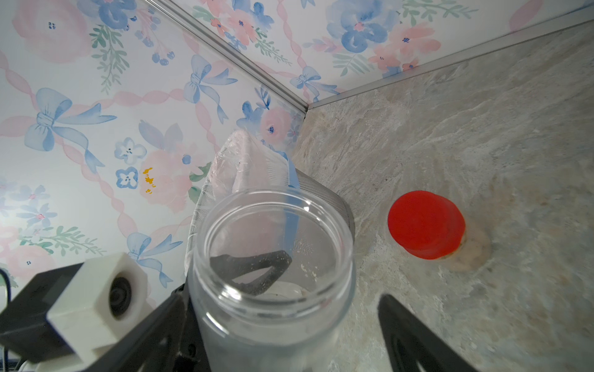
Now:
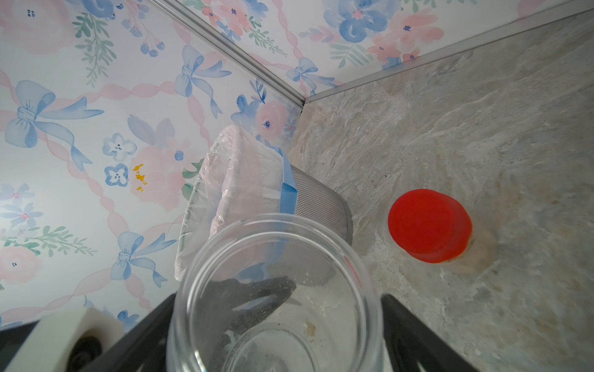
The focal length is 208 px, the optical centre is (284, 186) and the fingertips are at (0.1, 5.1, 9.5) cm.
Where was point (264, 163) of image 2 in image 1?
[271, 166]
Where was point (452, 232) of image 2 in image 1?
[446, 228]
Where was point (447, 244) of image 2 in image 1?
[442, 239]
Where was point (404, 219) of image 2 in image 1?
[402, 217]
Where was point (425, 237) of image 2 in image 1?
[421, 233]
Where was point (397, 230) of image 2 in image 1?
[396, 227]
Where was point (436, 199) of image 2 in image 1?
[432, 198]
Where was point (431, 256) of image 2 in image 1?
[428, 252]
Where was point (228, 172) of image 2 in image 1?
[238, 175]
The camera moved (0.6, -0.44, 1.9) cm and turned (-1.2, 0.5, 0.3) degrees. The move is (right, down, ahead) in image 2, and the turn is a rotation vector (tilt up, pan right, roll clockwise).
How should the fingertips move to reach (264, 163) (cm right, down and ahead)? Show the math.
Same point in image 1: (271, 166)
Lens distortion: small
Corrected for the turn = (271, 166) rotated by (1.2, -0.5, -0.3) degrees = (269, 162)
Disparity in x = 269 - 264 = 5 px, too small to triangulate
Depth: about 33.0 cm
Right of the camera: about -3.1 cm
Down from the camera: about -3.4 cm
Offset = (right, down, depth) - fingertips = (-3.1, -3.4, 33.0) - (0.1, 5.1, 9.5) = (-3.2, -8.5, 23.5) cm
Between the fingers? no
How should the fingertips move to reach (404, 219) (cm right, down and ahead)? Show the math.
Same point in image 1: (402, 217)
Lens distortion: small
Corrected for the turn = (402, 217) rotated by (1.2, -0.5, -0.3) degrees = (399, 212)
Disparity in y = 212 - 219 = -7 px, too small to triangulate
Depth: about 23.0 cm
Right of the camera: about 13.4 cm
Down from the camera: about 3.4 cm
Offset = (right, down, depth) - fingertips = (13.4, 3.4, 23.0) - (0.1, 5.1, 9.5) = (13.3, -1.7, 13.5) cm
Between the fingers? no
